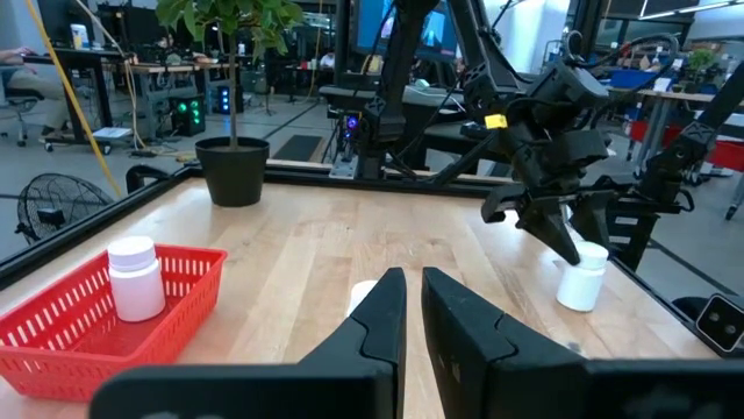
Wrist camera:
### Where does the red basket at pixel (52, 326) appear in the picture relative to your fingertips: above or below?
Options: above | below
below

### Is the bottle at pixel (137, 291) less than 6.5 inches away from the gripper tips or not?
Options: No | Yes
No

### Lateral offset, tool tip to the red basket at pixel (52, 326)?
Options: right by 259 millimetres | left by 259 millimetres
left by 259 millimetres

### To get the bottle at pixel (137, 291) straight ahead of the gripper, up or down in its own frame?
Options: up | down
down

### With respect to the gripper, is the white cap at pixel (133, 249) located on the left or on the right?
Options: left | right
left

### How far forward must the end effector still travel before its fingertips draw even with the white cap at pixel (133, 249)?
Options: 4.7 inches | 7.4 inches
7.4 inches

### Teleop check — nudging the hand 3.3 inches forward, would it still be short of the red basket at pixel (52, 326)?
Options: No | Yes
Yes

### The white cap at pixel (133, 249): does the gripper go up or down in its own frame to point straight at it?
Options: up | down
down

